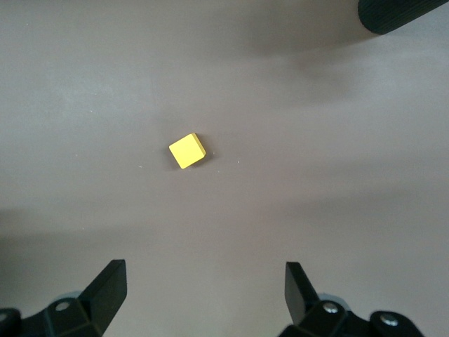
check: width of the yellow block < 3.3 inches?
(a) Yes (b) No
a
